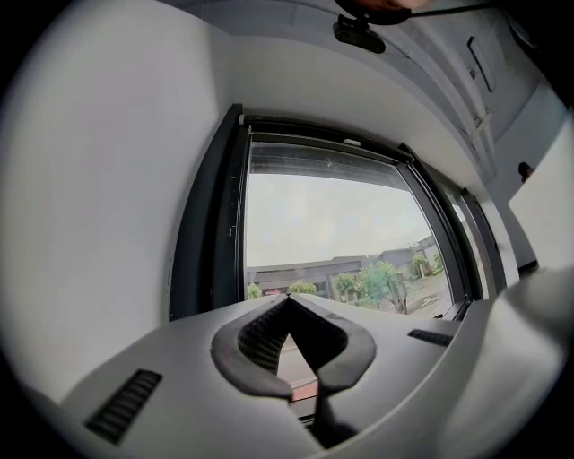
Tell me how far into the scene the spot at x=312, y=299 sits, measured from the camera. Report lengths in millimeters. It's 92 mm away.
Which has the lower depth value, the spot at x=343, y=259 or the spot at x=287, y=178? The spot at x=343, y=259 is closer.
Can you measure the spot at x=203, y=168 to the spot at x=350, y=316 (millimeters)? Close to 278 mm.
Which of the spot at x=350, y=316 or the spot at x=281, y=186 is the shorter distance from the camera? Should be the spot at x=350, y=316.
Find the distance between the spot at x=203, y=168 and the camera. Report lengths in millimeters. Its depth is about 203 mm.
